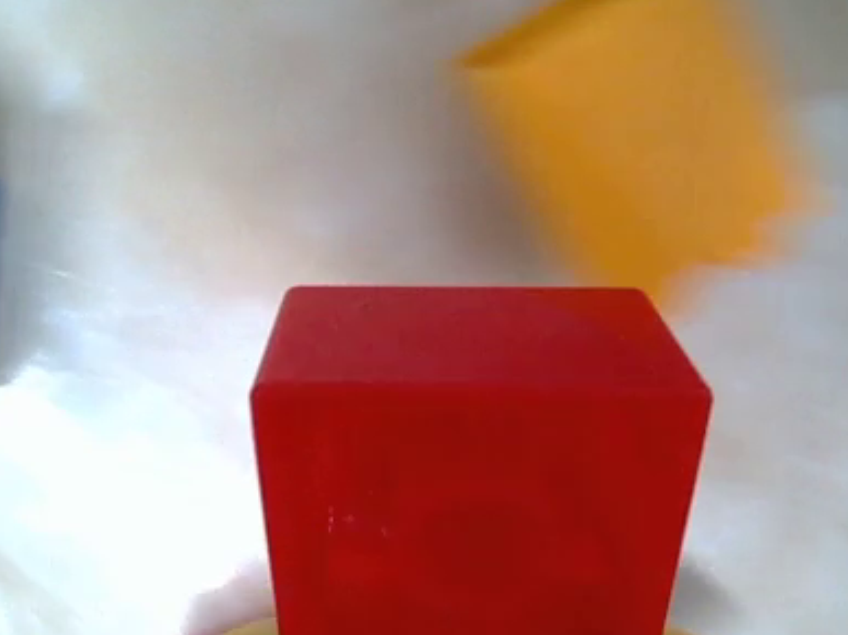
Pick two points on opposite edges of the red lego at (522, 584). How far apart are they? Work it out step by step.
True size: about 3.1 cm
Edges: (277, 584), (671, 584)
Size in pixels = 671 - 277 = 394 px
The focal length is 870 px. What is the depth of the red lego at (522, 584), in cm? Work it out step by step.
Distance from the camera = focal length * true size / size in pixels = 870 * 3.1 / 394 = 6.8 cm
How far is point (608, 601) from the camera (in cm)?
7.1
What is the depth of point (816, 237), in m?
0.155
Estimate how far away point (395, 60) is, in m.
0.131
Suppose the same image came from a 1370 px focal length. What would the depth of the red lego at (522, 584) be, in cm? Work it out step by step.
Distance from the camera = focal length * true size / size in pixels = 1370 * 3.1 / 394 = 10.8 cm
